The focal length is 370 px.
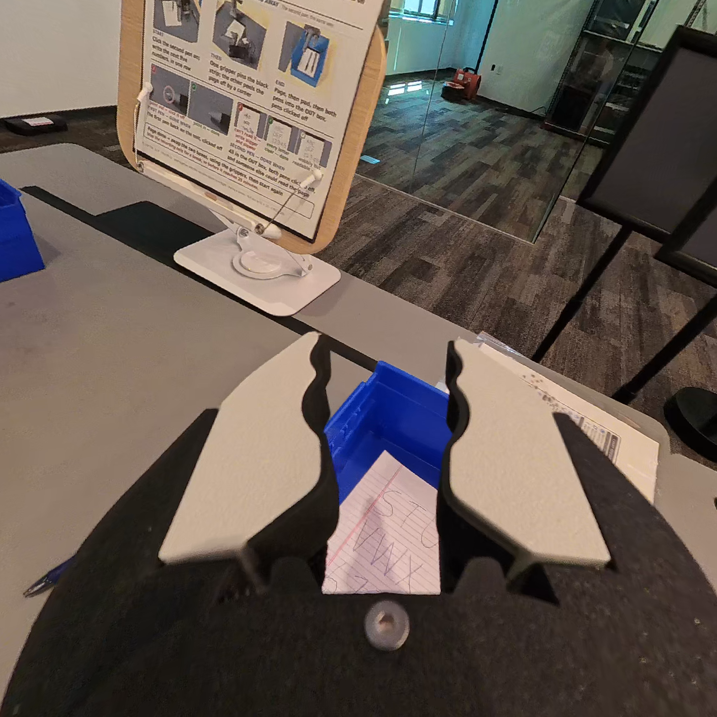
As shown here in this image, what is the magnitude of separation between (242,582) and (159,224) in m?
0.73

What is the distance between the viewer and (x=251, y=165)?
0.44 metres

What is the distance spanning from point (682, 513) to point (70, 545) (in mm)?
668

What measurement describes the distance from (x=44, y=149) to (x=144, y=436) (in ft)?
2.41

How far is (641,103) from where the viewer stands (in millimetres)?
668

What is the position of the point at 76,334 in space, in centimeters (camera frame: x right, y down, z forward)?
(-33.2, -2.7, 47.3)

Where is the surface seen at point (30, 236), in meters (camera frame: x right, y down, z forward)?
(-0.409, -0.152, 0.510)

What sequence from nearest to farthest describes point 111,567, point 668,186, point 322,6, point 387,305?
point 111,567 → point 322,6 → point 387,305 → point 668,186

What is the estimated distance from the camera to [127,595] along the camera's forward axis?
0.06 meters

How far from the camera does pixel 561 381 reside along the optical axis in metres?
0.54

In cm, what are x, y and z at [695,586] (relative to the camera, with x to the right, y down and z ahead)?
(5.3, 3.6, 5.2)

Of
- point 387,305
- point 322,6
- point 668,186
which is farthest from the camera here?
point 668,186

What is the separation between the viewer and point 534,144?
4.65 meters

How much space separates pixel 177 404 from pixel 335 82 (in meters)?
0.37

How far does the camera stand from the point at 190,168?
47.6 centimetres

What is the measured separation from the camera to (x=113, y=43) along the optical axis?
2796 mm

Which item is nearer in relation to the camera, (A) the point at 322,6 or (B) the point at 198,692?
(B) the point at 198,692

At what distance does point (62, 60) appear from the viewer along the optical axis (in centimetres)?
260.8

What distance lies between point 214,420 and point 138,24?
0.58 m

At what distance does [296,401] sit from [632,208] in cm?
95.0

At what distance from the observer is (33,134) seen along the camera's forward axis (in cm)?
252.7

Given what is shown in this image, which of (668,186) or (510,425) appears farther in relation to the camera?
(668,186)
